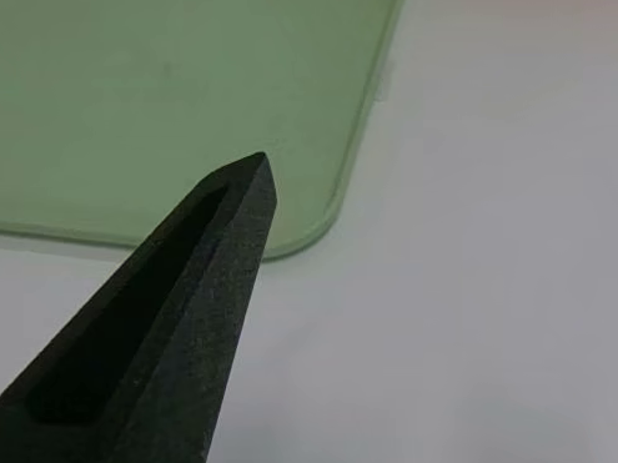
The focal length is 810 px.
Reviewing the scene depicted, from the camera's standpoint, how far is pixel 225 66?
42.6 centimetres

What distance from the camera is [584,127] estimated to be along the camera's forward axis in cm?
37.6

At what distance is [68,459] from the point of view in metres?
0.076

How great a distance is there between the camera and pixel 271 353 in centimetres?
32.2

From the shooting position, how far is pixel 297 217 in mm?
361

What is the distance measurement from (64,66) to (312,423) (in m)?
0.236

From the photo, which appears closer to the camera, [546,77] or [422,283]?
[422,283]

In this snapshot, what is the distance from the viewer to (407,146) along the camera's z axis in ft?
1.251

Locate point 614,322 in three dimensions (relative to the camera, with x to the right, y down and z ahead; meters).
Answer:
(0.121, 0.037, 0.308)

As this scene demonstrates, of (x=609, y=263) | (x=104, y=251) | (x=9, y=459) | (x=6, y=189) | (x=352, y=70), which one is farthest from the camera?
(x=352, y=70)

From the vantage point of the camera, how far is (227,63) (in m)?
0.429

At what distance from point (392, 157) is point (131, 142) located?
4.69 inches

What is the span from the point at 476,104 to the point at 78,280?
19.3 cm

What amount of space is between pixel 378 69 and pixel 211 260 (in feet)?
1.054

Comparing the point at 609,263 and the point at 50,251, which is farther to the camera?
the point at 50,251

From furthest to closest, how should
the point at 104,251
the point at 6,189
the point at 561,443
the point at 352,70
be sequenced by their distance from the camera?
the point at 352,70
the point at 6,189
the point at 104,251
the point at 561,443

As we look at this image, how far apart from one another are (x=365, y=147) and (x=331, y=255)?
6.3cm

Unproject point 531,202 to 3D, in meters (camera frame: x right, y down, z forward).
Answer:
(0.098, -0.013, 0.351)

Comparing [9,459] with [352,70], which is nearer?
[9,459]

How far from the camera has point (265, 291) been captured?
0.340 m

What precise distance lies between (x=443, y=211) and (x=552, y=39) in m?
0.136

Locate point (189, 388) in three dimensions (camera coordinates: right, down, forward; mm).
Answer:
(-12, 17, 94)

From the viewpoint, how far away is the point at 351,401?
30.5 cm
